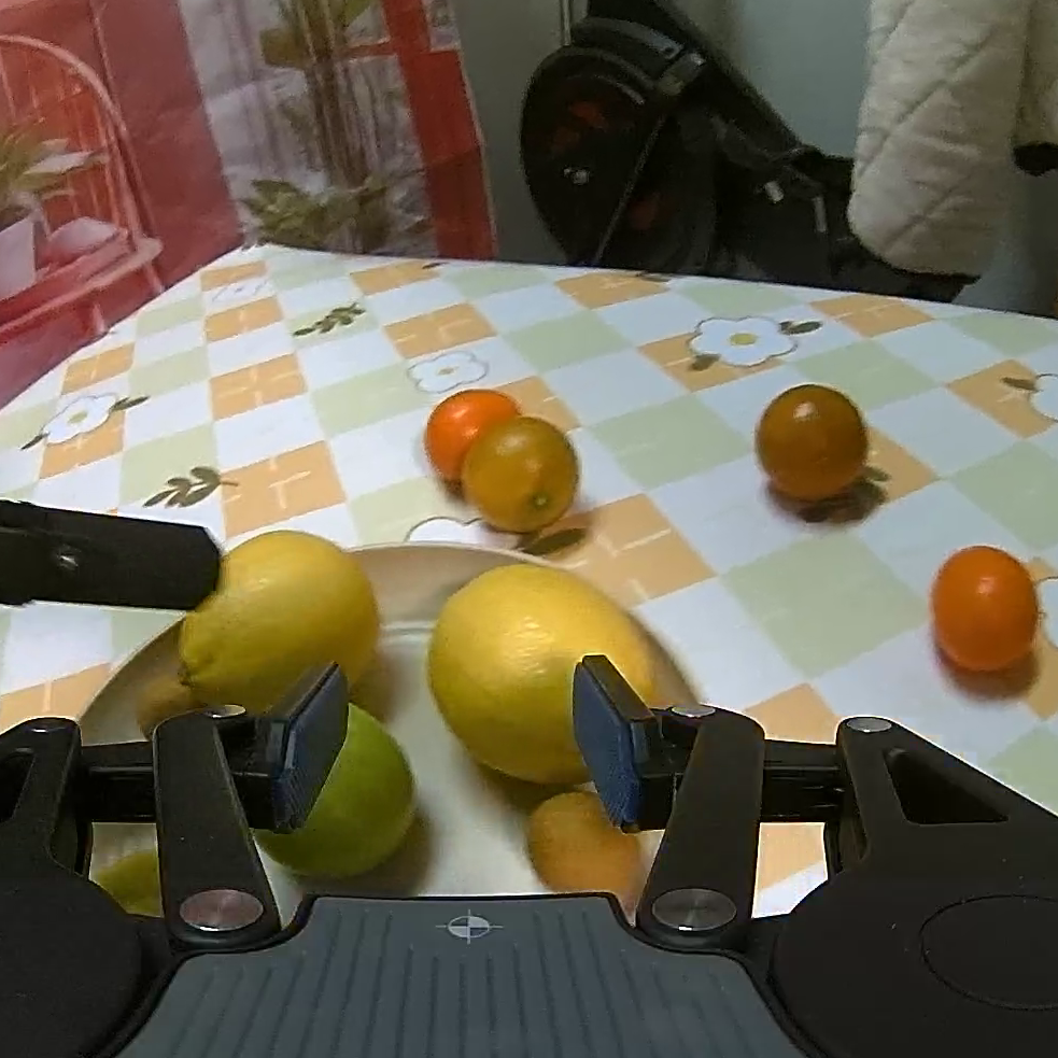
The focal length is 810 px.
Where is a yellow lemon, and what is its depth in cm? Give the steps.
Location: (510, 639)
Edge pixels: (468, 749), (597, 589)
Apparent span = √((597 - 468)² + (749 - 589)²) = 206 px
Actual span ≈ 5.3 cm
Distance from the camera = focal length · actual span / apparent span = 810 · 5.3 / 206 = 20.8 cm
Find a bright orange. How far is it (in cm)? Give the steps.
Location: (463, 417)
Edge pixels: (430, 461), (494, 391)
Apparent span = √((494 - 430)² + (461 - 391)²) = 95 px
Actual span ≈ 3.9 cm
Distance from the camera = focal length · actual span / apparent span = 810 · 3.9 / 95 = 33.3 cm
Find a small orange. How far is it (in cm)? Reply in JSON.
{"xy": [983, 591], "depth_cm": 20.2}
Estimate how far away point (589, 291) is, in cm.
47.6
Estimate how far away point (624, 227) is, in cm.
132.2
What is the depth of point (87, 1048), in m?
0.039
